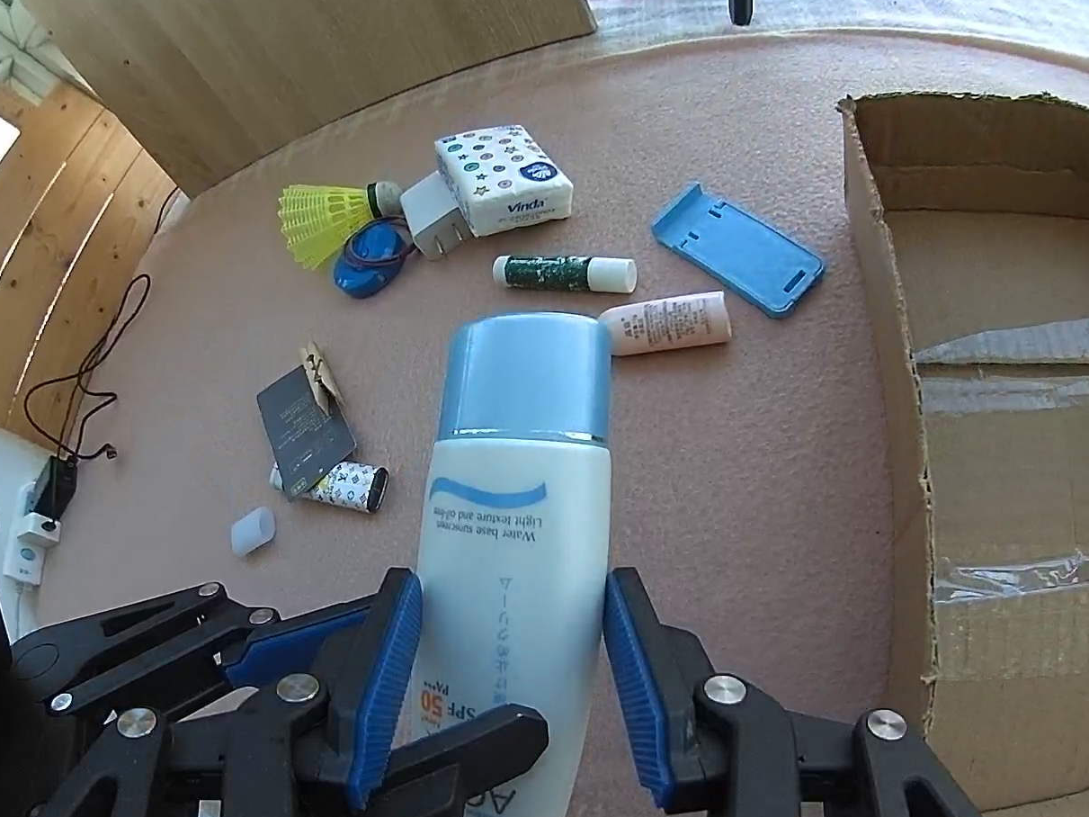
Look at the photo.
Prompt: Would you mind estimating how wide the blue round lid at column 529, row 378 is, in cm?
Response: 3.7 cm

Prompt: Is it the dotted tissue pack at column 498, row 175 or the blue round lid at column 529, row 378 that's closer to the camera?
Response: The blue round lid

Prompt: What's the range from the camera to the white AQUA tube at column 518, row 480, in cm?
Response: 11.3 cm

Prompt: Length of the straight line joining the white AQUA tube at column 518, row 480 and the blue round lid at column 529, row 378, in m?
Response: 0.022 m

